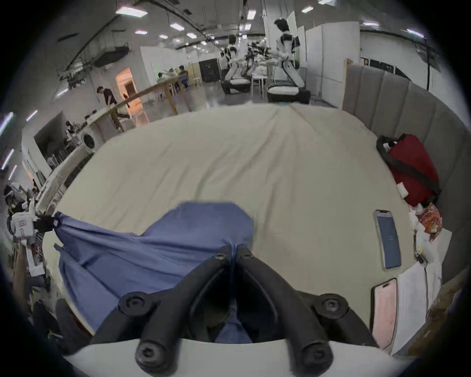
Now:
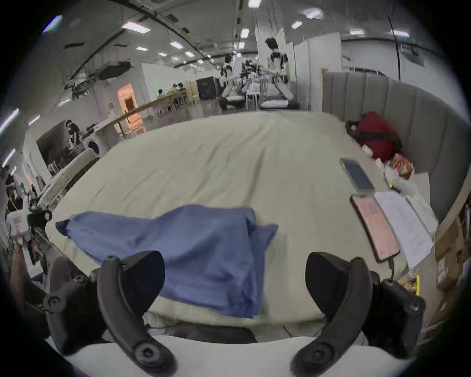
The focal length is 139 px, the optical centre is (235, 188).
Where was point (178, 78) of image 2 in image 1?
[180, 61]
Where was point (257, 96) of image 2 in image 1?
[263, 80]
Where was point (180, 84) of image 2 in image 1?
[181, 67]
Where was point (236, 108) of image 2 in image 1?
[240, 93]
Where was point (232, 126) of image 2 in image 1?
[232, 129]
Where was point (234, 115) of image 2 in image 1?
[240, 108]
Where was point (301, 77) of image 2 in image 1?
[313, 63]
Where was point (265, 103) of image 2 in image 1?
[273, 89]
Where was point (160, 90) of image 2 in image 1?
[159, 74]
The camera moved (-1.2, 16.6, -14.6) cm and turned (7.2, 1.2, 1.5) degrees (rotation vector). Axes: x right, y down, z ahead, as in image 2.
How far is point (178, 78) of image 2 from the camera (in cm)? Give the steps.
Same point in image 1: (180, 61)
Lens distortion: too large to triangulate
Depth ≈ 529.1 cm
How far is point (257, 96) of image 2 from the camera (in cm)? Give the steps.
Same point in image 1: (263, 80)
Lens distortion: too large to triangulate
Depth ≈ 266.7 cm
